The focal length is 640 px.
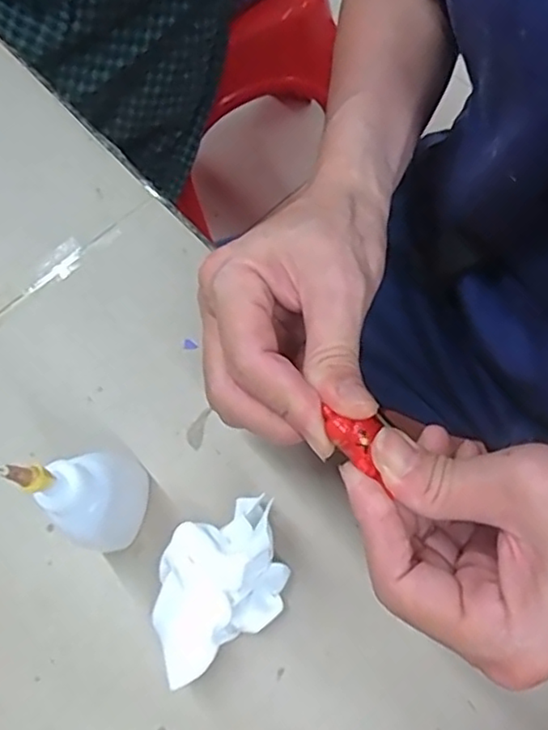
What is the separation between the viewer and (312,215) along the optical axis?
9.58 inches

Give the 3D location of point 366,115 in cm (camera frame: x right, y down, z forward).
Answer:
(4.3, -11.8, 28.9)

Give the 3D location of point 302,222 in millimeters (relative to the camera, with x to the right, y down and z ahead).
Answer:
(11, -54, 241)

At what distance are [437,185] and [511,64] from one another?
11.7 cm

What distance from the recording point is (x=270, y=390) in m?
0.223

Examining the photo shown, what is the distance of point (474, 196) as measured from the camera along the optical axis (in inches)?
12.39

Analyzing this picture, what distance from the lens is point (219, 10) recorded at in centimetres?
63.0

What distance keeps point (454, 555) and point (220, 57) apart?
0.619 metres

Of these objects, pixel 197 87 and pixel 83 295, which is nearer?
pixel 83 295

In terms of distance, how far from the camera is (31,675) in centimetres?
27.3

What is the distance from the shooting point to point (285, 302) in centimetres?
24.2

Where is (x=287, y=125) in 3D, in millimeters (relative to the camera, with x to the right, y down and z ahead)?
(25, -452, 1172)

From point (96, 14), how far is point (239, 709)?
1.801ft

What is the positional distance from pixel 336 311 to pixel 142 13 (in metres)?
0.486

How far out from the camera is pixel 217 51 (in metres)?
0.669

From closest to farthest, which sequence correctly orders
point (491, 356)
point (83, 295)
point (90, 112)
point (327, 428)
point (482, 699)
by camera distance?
point (327, 428) → point (482, 699) → point (83, 295) → point (491, 356) → point (90, 112)

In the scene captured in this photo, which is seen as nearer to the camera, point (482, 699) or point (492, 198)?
point (482, 699)

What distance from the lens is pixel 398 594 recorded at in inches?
7.93

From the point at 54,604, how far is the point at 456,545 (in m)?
0.161

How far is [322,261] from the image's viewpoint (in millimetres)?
235

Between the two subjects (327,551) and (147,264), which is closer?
(327,551)

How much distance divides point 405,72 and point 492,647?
0.855ft

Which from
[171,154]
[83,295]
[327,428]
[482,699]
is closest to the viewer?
[327,428]
